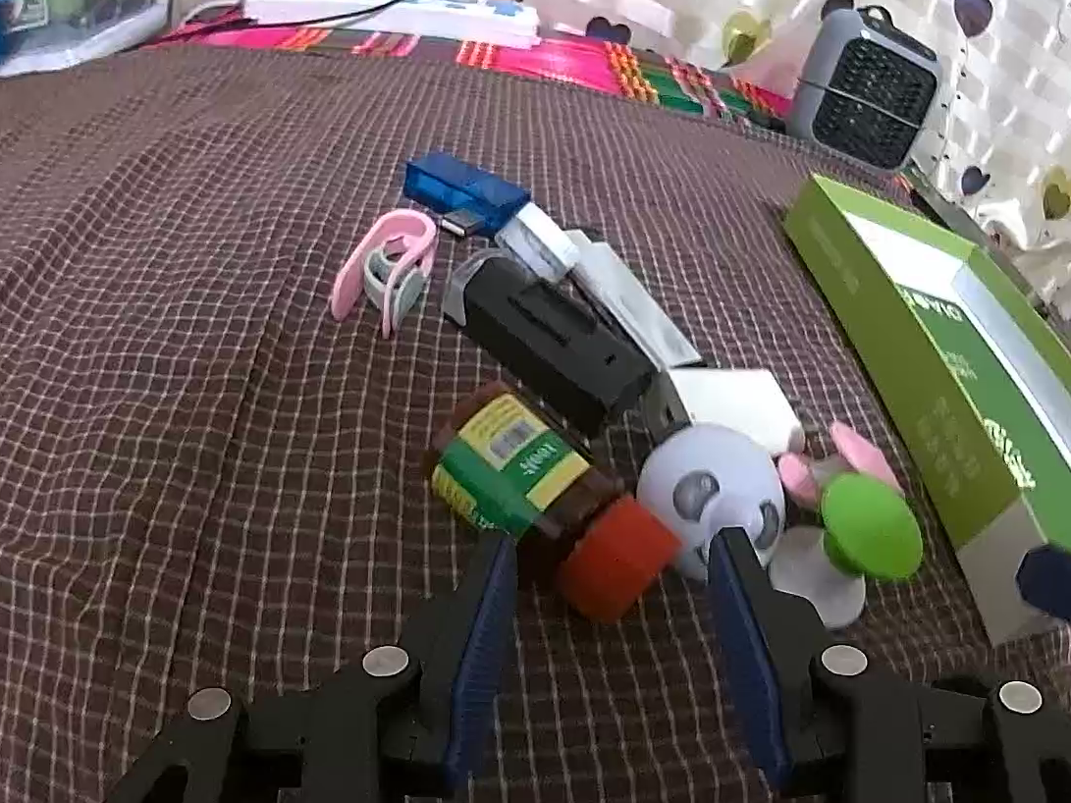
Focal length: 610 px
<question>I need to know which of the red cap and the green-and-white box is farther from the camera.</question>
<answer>green-and-white box</answer>
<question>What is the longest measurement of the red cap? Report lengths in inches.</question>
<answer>1.0</answer>
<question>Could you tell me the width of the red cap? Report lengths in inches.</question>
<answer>0.7</answer>
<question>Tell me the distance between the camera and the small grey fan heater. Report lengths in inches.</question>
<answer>15.8</answer>
